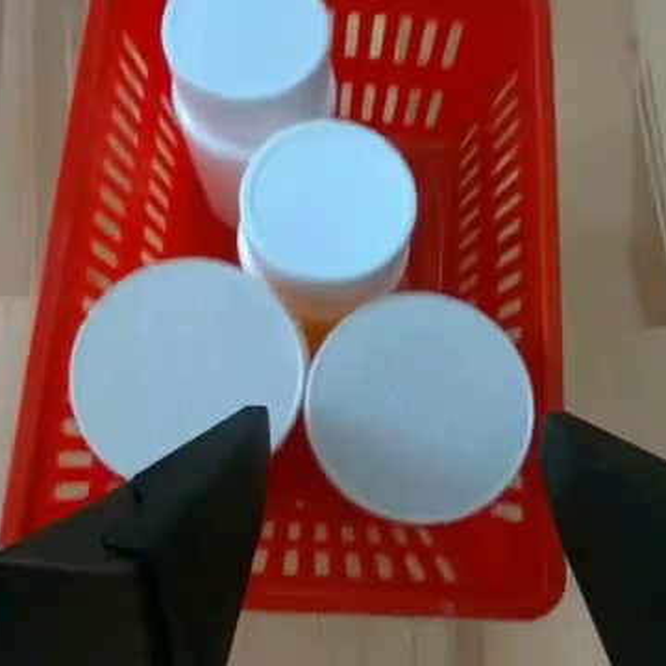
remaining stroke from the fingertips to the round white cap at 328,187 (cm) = 2.6
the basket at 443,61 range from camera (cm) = 17.1
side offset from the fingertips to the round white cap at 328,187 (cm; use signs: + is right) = -1.6
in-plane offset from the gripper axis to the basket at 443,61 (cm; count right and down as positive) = [+1.4, -7.1]
